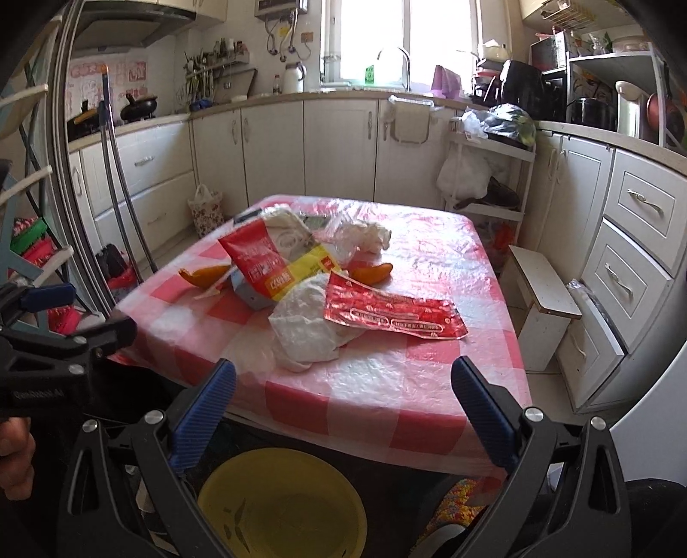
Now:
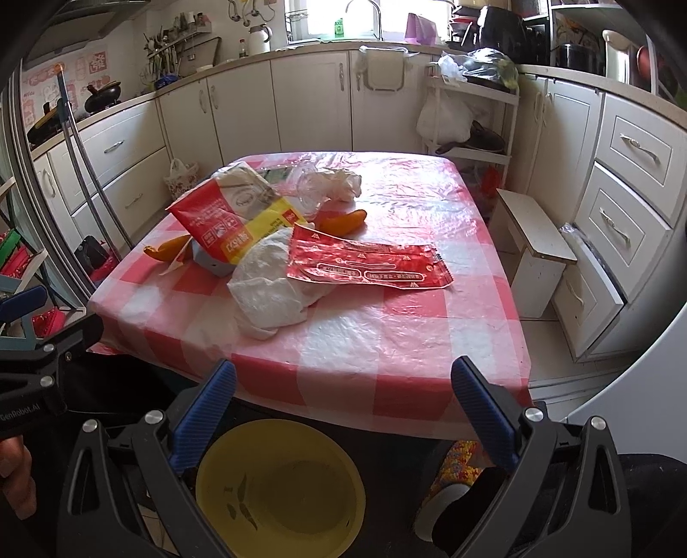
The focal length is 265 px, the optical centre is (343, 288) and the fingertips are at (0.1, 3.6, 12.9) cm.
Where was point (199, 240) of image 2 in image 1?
[245, 273]
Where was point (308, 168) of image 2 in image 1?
[345, 219]
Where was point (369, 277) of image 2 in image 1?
[395, 325]
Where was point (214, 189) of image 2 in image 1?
[261, 227]
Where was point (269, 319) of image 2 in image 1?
[304, 354]
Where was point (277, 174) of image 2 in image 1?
[316, 222]
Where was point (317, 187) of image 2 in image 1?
[350, 237]
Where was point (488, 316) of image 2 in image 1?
[497, 365]
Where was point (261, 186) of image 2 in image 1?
[303, 231]
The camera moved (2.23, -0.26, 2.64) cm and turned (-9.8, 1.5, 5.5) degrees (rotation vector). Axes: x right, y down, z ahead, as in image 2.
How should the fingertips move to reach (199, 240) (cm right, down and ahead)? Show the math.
Match in image 1: (245, 273)
Lens distortion: too large to triangulate
Estimated depth ≈ 19.2 cm
Right of the camera ≈ -11.9 cm
Down from the camera ≈ -4.0 cm
Offset = (right, down, depth) − fingertips = (-11.9, -4.0, 19.2) − (0.1, 3.6, 12.9) = (-12.0, -7.6, 6.3) cm
Would the fingertips close on that exact spot? no
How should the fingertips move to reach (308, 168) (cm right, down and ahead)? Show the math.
Match in image 1: (345, 219)
Lens distortion: too large to triangulate
Estimated depth ≈ 27.1 cm
Right of the camera ≈ -3.9 cm
Down from the camera ≈ -13.3 cm
Offset = (right, down, depth) − fingertips = (-3.9, -13.3, 27.1) − (0.1, 3.6, 12.9) = (-4.0, -16.9, 14.2) cm
Would the fingertips close on that exact spot? no
